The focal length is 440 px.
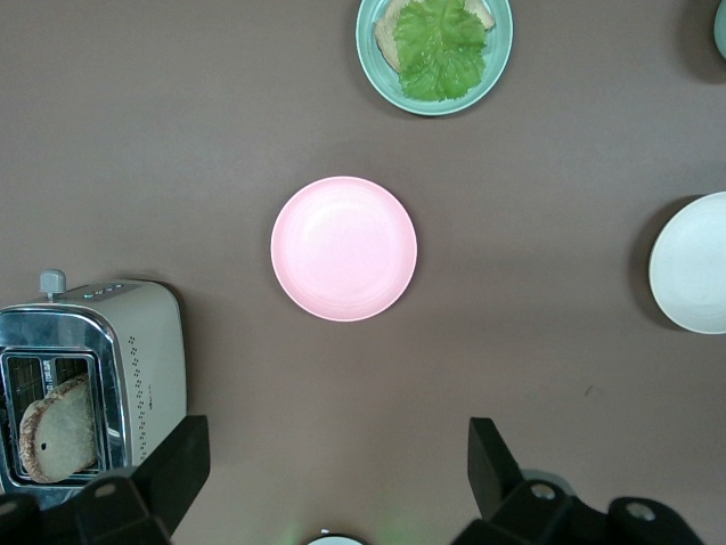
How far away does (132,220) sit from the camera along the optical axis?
62.1 cm

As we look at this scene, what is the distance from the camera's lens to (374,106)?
592 millimetres

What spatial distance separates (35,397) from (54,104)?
0.385m

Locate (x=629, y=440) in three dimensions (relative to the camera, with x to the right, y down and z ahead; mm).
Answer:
(406, 256, 660)

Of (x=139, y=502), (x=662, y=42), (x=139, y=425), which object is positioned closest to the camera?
(x=139, y=502)

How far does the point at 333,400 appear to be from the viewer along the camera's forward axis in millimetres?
658

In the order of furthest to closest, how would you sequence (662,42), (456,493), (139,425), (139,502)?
(456,493)
(662,42)
(139,425)
(139,502)

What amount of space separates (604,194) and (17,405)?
76.8cm

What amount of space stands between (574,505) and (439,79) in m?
0.552

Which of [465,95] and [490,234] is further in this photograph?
[490,234]

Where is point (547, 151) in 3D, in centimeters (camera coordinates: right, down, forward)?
(25.0, -16.4, 59.6)

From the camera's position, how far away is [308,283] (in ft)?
2.053

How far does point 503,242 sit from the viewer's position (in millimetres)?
617

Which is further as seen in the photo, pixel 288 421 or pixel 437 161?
pixel 288 421

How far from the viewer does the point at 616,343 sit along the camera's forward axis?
63.6 cm

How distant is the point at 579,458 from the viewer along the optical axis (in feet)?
2.186

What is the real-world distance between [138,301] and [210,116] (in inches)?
10.30

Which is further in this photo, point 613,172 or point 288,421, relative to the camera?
point 288,421

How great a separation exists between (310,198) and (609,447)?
0.581m

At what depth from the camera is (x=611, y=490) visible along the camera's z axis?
0.674 meters

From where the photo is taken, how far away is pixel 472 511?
68.3cm

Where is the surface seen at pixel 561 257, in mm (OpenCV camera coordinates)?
(279, -22, 618)

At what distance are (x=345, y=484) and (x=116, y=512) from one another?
2.120 ft
